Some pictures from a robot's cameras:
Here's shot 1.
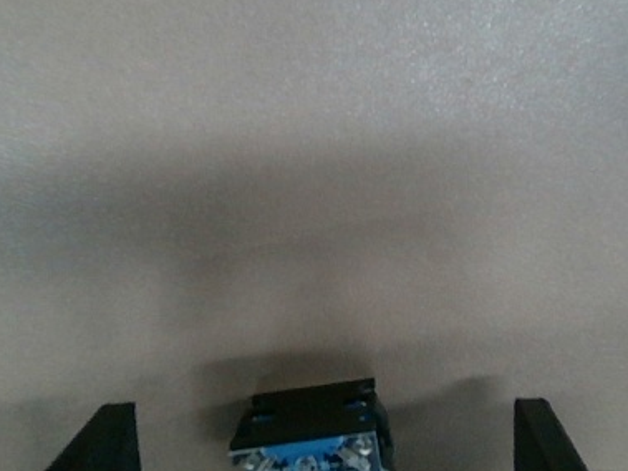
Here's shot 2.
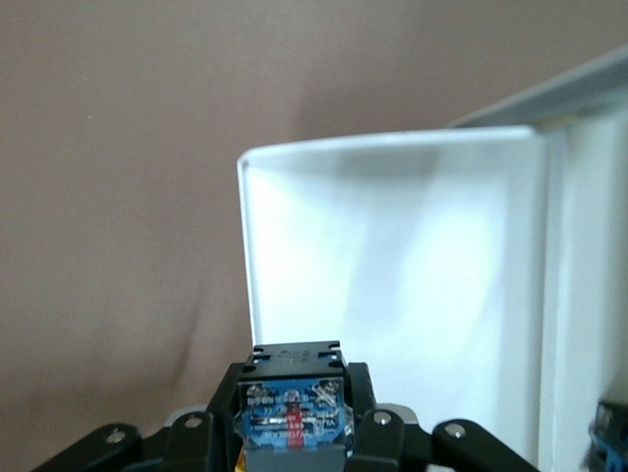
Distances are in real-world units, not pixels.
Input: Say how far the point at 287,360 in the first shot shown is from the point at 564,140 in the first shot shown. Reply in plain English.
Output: A string stretched from the point at 287,360 in the first shot shown to the point at 564,140 in the first shot shown would measure 3 in.
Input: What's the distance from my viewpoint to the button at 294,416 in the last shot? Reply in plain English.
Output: The distance from the camera to the button at 294,416 in the last shot is 5 in.
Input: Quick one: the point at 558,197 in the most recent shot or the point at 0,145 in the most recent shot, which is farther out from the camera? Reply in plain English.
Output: Looking at the point at 0,145 in the most recent shot and the point at 558,197 in the most recent shot, the one further back is the point at 0,145 in the most recent shot.
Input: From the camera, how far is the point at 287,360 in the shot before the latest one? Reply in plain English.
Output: In camera coordinates, the point at 287,360 in the shot before the latest one has a depth of 7 in.
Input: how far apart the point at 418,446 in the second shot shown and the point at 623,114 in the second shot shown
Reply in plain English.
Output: The distance from the point at 418,446 in the second shot shown to the point at 623,114 in the second shot shown is 10 in.
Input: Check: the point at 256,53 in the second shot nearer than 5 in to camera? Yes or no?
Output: No
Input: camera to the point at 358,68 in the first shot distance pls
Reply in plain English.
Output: From where the picture was taken, the point at 358,68 in the first shot is about 6 in away.
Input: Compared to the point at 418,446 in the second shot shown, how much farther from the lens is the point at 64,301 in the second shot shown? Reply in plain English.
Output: The point at 64,301 in the second shot shown is farther from the camera than the point at 418,446 in the second shot shown by 9 in.
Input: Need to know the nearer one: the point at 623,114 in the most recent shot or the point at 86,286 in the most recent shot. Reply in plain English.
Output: Of the point at 86,286 in the most recent shot and the point at 623,114 in the most recent shot, the one nearer the lens is the point at 623,114 in the most recent shot.
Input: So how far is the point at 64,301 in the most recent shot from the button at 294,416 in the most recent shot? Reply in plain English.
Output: The estimated distance from the button at 294,416 in the most recent shot to the point at 64,301 in the most recent shot is 11 in.
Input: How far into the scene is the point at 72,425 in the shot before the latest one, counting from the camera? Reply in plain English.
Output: Looking through the camera, the point at 72,425 in the shot before the latest one is about 7 in away.
